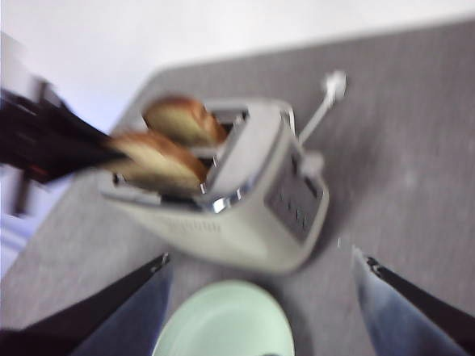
From the wrist camera view, how far is the plate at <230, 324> from the fingertips? Reply in plain English.
The plate sits 35.4 cm from the gripper's fingertips.
Closer to the TCP: the toaster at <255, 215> or the bread at <158, 165>? Reply in plain English.
Comparing distances from the fingertips to the toaster and to the bread at <158, 165>, the shorter one belongs to the toaster.
